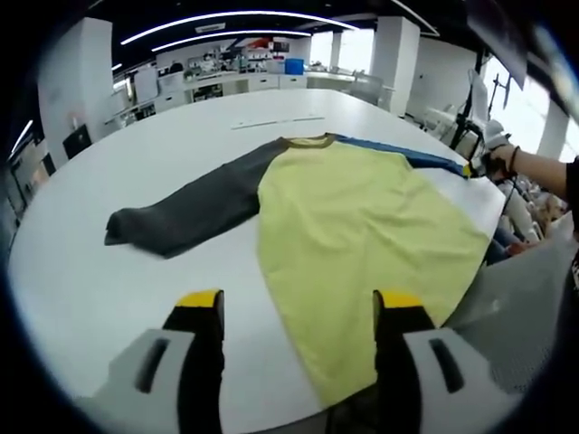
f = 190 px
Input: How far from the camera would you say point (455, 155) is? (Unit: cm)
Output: Somewhere near 50.6 cm.
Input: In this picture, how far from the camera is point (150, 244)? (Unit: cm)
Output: About 19.2 cm.
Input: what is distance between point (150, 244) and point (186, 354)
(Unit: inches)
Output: Just about 8.2 in.
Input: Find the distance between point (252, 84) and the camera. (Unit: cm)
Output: The camera is 195.1 cm from point (252, 84).
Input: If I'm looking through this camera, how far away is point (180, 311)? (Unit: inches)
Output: Its depth is about 2.9 in.
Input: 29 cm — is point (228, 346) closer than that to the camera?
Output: Yes.
